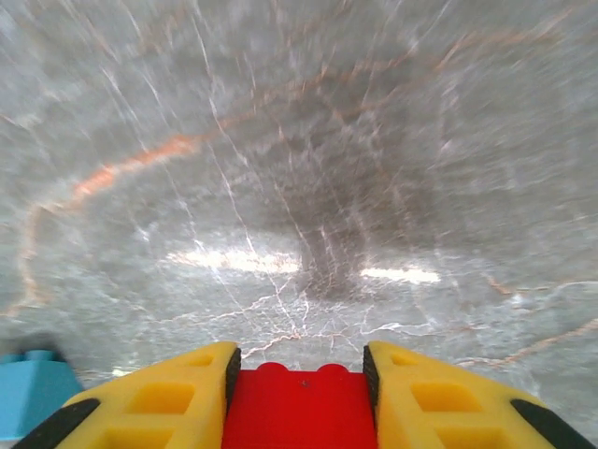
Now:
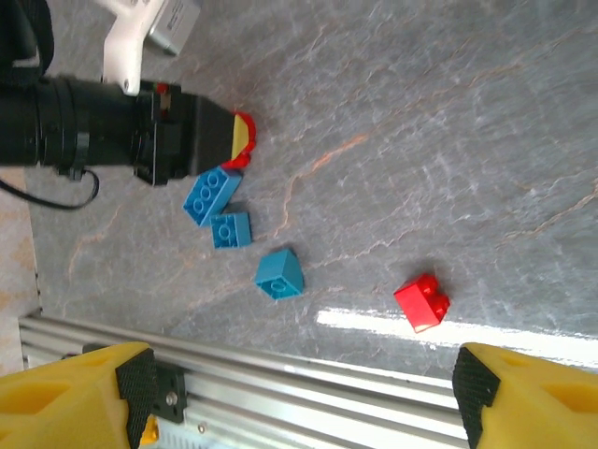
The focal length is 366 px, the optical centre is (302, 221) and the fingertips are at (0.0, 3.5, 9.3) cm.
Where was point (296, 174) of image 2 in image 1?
[39, 202]
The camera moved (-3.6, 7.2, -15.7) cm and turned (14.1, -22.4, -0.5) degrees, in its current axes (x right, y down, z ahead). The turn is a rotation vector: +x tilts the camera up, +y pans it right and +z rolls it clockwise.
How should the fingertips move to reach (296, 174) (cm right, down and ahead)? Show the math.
Same point in image 1: (39, 202)
Lens distortion: small
Corrected for the turn = (39, 202) rotated by (-14.1, 22.4, 0.5) degrees = (213, 288)
Parallax in y = 288 - 174 = 114 px
Pixels from centre = 288 - 221 = 67 px
Depth = (focal length * move down - pixels from centre * move ahead) / parallax = (366 * 7.2 - 67 * (-15.7)) / 114 = (2635.2 - (-1051.9)) / 114 = 3687.1 / 114 = 32.3 cm
Right of the camera = (x - centre x) * depth / focal length = (296 - 302) * 32.3 / 366 = -0.5 cm
Down from the camera = (y - centre y) * depth / focal length = (174 - 221) * 32.3 / 366 = -4.1 cm
Offset = (right, down, depth) - fingertips = (-0.5, -4.1, 32.3) - (0.0, 3.5, 9.3) = (-0.5, -7.6, 23.0) cm
Between the fingers? no
